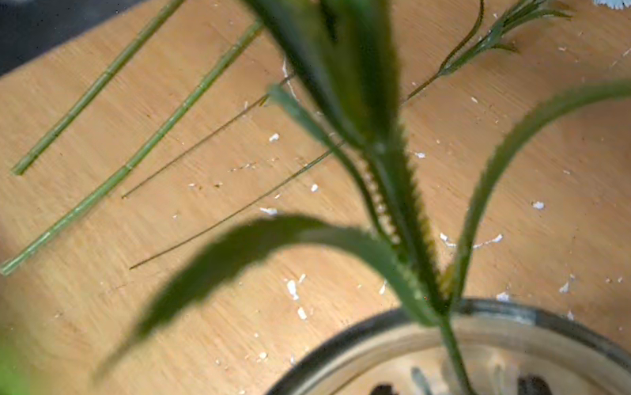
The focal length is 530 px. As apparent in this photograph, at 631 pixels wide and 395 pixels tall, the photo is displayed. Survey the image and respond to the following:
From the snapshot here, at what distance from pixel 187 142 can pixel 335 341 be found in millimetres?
292

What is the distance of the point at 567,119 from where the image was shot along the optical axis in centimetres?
28.9

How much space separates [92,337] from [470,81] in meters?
0.277

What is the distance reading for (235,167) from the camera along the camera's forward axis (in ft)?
1.228

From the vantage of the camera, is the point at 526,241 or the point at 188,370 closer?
the point at 526,241

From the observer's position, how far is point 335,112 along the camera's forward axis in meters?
0.071

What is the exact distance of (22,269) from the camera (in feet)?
1.382

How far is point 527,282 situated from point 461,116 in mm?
100

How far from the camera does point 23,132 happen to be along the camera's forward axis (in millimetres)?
453

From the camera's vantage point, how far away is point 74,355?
38.8cm

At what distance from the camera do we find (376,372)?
107mm

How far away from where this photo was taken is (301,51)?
0.207 ft

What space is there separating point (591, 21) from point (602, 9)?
0.010m

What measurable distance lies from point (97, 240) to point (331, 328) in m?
0.175

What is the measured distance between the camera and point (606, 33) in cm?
28.9

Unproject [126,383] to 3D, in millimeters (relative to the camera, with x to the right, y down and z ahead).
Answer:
(-103, 97, 369)

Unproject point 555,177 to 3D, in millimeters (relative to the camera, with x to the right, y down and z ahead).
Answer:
(139, -10, 286)

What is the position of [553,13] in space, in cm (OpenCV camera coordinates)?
(14.2, -10.2, 28.5)

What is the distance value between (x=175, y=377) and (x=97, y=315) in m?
0.069
